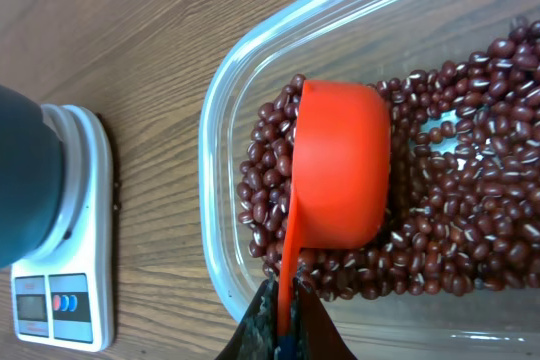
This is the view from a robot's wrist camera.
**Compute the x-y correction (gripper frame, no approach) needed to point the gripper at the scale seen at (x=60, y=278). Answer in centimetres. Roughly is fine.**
Move 21 cm to the left and 13 cm down.

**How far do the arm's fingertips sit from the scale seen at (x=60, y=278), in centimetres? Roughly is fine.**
The gap is 28 cm.

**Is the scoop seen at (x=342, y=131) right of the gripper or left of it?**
The answer is right.

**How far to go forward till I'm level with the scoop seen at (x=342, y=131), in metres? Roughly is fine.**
Estimated 0.02 m.

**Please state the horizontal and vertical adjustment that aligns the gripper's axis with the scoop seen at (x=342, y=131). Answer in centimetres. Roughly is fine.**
To line the gripper up with the scoop seen at (x=342, y=131) in its own frame, it should move 1 cm to the right and 4 cm up.

